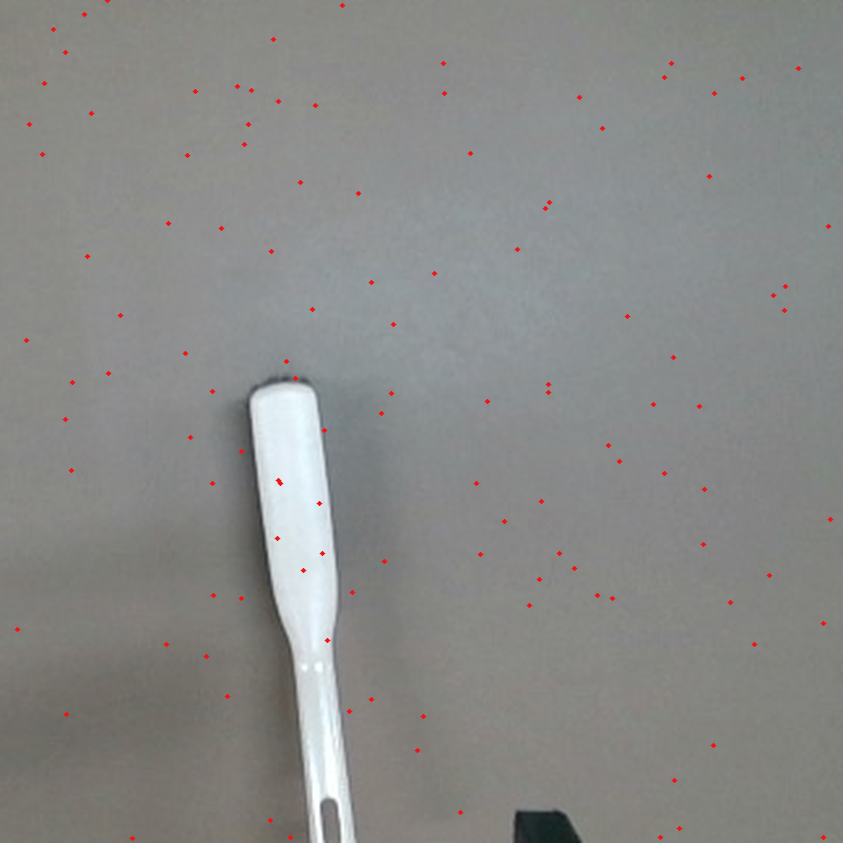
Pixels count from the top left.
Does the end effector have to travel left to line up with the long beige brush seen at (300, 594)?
No
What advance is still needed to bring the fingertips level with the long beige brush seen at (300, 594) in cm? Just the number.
40.9
